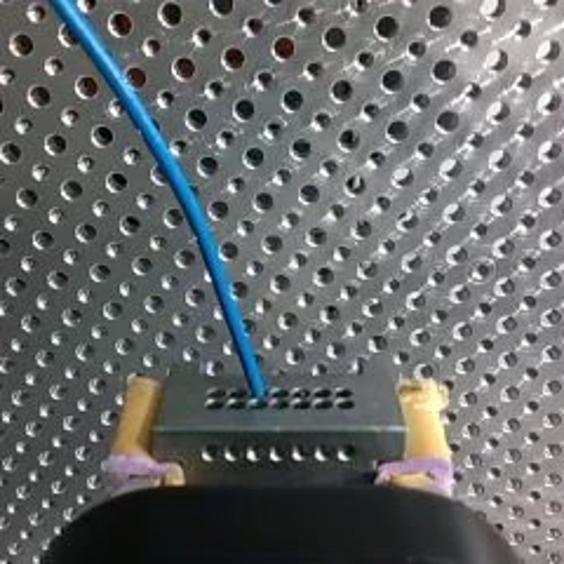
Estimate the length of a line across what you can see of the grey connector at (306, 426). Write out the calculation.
True size ≈ 4.0 cm
Edge pixels: (153, 426), (405, 426)
Apparent size = 405 − 153 = 252 px
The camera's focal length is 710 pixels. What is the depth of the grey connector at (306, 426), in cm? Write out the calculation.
Depth = focal length × true size / apparent size = 710 × 4.0 / 252 = 11.3 cm
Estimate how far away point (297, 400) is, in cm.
11.8
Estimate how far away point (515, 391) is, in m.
0.354
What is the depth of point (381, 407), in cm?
11.5
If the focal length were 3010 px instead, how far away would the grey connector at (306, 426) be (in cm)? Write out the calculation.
Depth = focal length × true size / apparent size = 3010 × 4.0 / 252 = 47.8 cm
